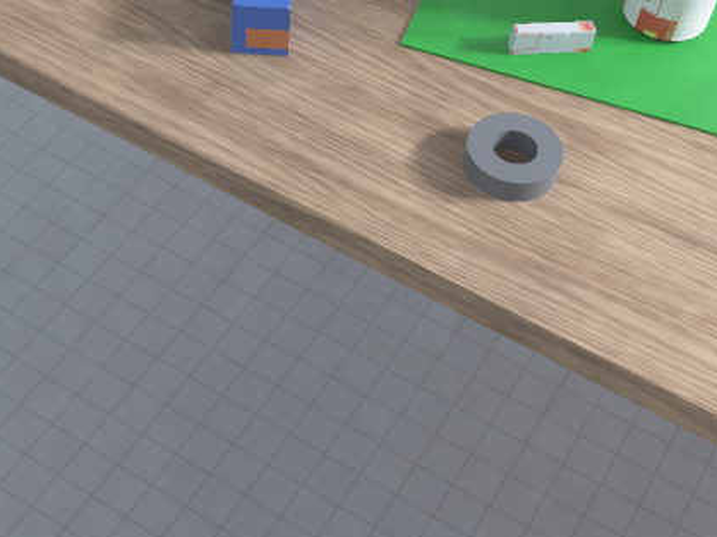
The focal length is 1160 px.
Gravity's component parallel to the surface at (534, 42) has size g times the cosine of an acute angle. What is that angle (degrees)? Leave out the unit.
2
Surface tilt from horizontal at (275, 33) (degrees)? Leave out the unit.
90
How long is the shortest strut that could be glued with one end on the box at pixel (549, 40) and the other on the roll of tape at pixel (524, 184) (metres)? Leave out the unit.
0.08
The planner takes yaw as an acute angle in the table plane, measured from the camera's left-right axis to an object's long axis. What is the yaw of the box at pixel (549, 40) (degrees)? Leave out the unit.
8
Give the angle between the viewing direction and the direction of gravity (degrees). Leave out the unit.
38
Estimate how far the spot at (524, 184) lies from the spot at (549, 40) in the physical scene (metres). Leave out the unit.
0.15
